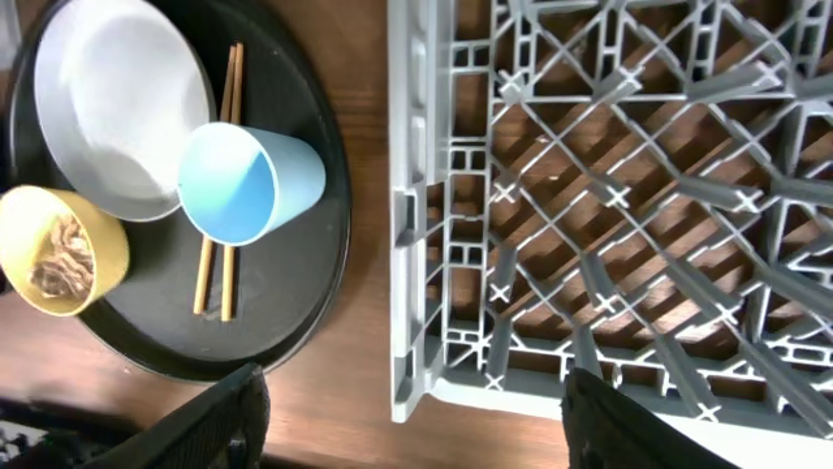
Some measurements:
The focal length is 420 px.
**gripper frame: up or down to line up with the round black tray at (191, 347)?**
down

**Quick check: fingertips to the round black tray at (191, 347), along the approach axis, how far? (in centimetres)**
26.2 cm

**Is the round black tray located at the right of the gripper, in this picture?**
no

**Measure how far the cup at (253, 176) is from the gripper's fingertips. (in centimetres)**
26.8 cm

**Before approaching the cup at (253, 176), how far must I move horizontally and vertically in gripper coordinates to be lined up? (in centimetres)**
left 12.3 cm; down 2.2 cm

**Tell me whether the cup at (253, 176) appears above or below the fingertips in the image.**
above

